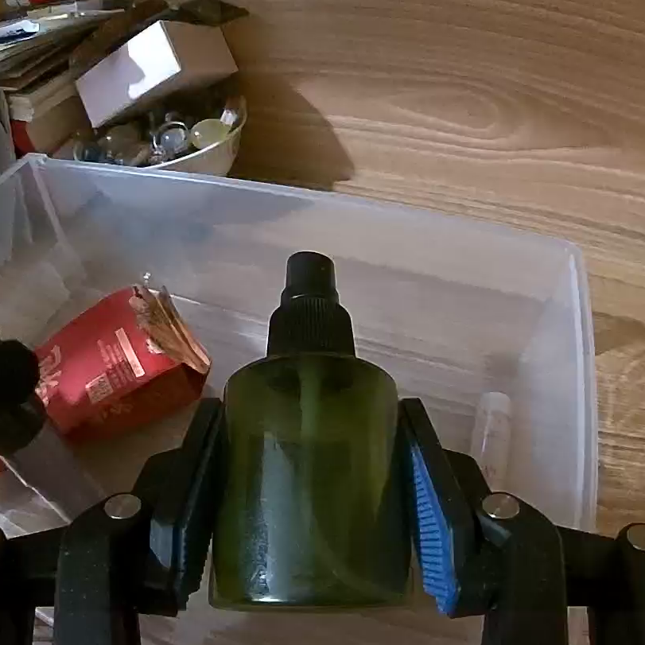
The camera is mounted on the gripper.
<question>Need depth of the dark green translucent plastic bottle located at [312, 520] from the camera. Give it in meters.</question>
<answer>approx. 0.080 m</answer>
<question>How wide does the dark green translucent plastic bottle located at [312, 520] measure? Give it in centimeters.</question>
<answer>approx. 3.5 cm</answer>
